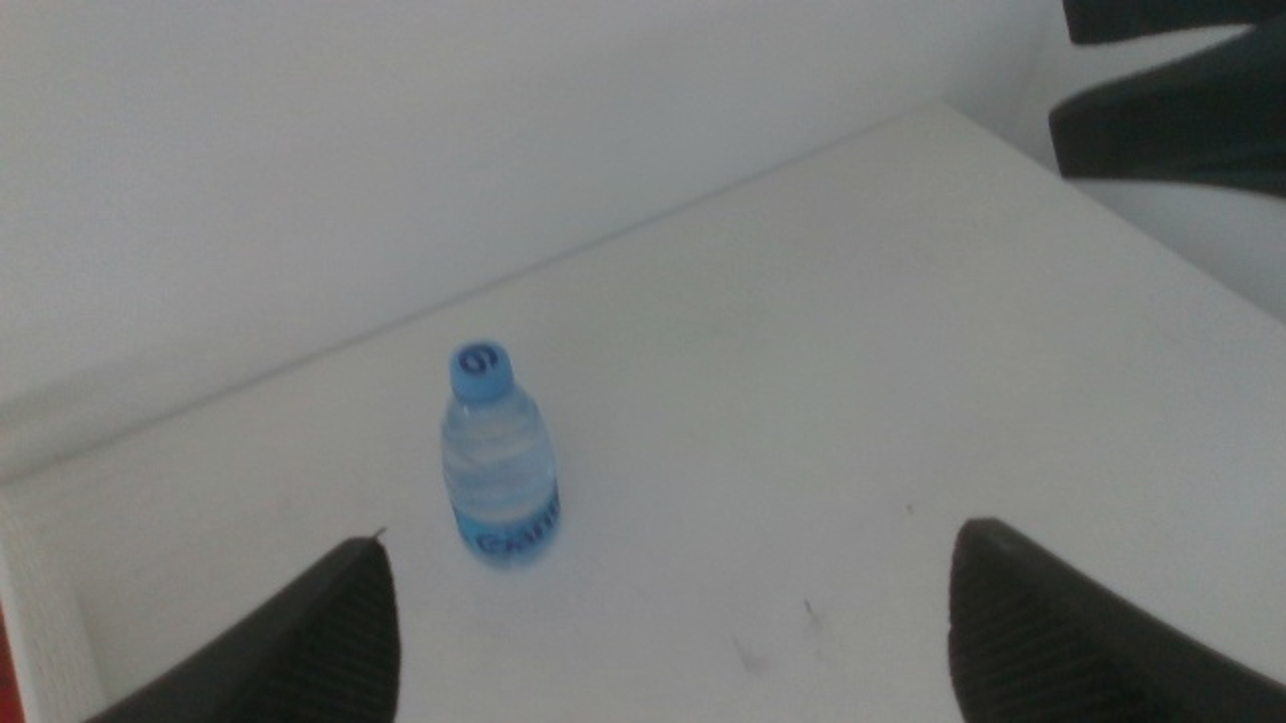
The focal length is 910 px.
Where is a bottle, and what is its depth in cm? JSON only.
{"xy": [497, 450], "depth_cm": 47.4}
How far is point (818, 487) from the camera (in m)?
0.606
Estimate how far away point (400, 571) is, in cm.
56.7
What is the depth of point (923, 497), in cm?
59.9
